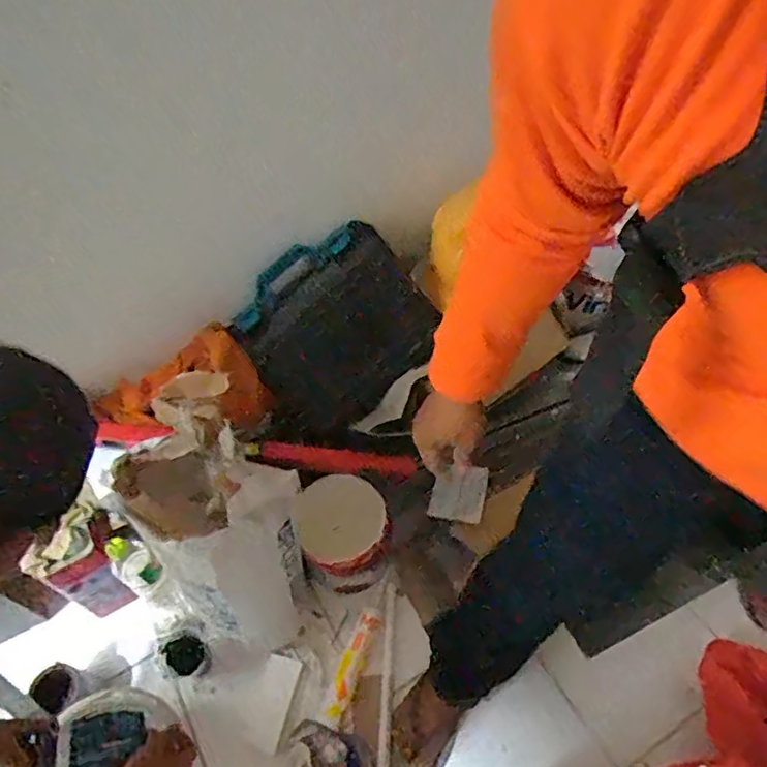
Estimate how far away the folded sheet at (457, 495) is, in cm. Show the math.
Endpoints: (472, 465), (460, 523)
True size: about 10.7 cm
Size in pixels = sqrt((472 - 460)^2 + (523 - 465)^2) = 59 px
Focal length: about 600 px
Depth = focal length * true size / size in pixels = 600 * 10.7 / 59 = 108.8 cm
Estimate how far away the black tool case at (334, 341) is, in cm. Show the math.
Endpoints: (272, 421), (430, 301)
True size: about 35.1 cm
Size in pixels = sqrt((430 - 272)^2 + (421 - 301)^2) = 198 px
Depth = focal length * true size / size in pixels = 600 * 35.1 / 198 = 106.4 cm
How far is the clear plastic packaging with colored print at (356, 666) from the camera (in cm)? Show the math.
Endpoints: (373, 609), (329, 721)
True size: about 21.8 cm
Size in pixels = sqrt((373 - 329)^2 + (721 - 609)^2) = 120 px
Depth = focal length * true size / size in pixels = 600 * 21.8 / 120 = 109.0 cm
